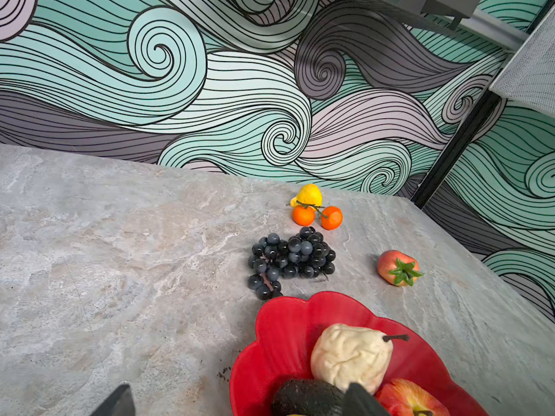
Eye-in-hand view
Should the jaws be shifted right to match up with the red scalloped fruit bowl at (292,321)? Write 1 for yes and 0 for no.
1
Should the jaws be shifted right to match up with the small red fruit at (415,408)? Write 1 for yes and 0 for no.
1
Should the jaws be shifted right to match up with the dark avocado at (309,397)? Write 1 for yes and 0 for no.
1
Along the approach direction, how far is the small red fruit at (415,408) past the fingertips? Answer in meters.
0.086 m ahead.
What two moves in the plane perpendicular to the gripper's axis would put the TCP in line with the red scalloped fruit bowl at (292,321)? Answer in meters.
It's 0.060 m right and 0.139 m down in the gripper's frame.
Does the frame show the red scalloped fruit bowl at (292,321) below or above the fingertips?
The red scalloped fruit bowl at (292,321) appears above the fingertips in the frame.
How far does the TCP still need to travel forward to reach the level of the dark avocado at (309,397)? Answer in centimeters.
9.3 cm from the fingertips.
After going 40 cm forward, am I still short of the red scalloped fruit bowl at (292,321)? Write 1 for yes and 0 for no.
0
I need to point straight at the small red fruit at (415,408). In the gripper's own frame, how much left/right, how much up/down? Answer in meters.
To center the small red fruit at (415,408) on the tool axis, the gripper moves 0.149 m right and 0.144 m down.
